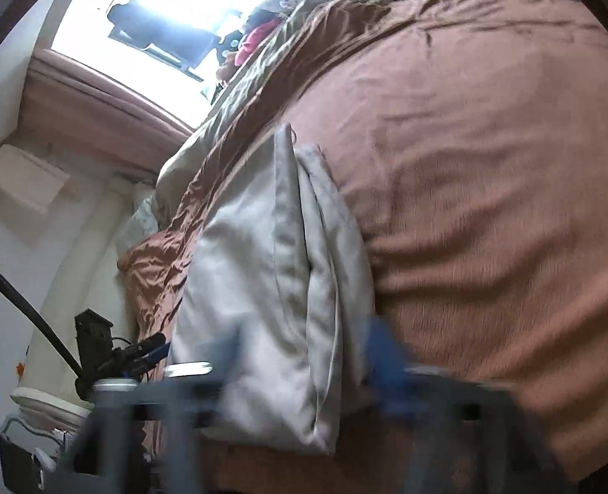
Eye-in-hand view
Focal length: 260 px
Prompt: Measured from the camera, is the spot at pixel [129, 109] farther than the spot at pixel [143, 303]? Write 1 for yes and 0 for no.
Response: 1

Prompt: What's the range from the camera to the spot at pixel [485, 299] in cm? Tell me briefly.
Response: 11.5 centimeters or so.

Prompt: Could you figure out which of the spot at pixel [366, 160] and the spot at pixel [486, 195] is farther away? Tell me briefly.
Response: The spot at pixel [366, 160] is deeper.

